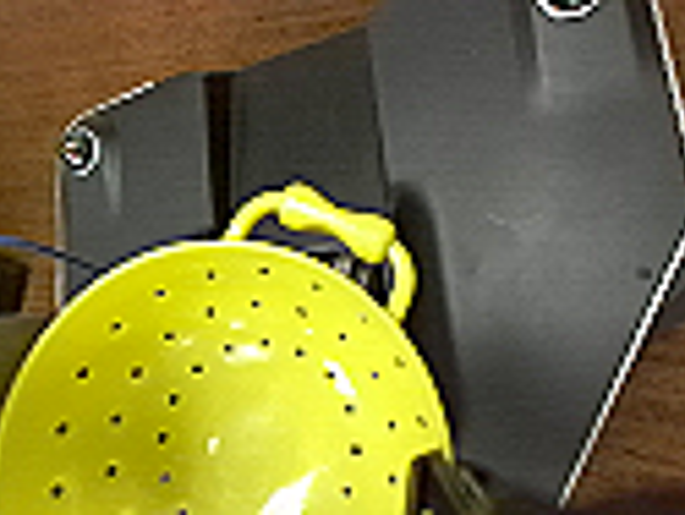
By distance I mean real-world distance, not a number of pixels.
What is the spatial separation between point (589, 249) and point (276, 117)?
0.345 m

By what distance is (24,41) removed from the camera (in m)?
1.047

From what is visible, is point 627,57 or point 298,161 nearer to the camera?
point 627,57

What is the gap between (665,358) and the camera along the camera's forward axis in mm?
567

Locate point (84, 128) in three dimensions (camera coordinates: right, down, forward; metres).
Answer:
(-0.296, -0.149, 0.589)

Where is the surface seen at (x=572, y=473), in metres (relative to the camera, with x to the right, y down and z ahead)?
(0.157, 0.148, 0.329)

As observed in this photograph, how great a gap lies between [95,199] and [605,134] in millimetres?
532

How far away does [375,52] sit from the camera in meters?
0.448

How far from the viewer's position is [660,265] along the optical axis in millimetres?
333

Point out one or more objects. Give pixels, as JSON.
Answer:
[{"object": "lime-yellow bowl", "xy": [216, 386]}]

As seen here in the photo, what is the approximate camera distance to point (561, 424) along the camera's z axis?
34.2cm

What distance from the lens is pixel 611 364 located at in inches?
13.16

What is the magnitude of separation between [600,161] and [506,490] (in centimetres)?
25.1

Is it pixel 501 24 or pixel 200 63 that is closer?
pixel 501 24

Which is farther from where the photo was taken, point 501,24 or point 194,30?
point 194,30

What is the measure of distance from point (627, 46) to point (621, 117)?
0.056 meters

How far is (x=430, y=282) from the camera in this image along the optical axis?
39.6 centimetres

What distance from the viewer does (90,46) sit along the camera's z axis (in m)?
0.975
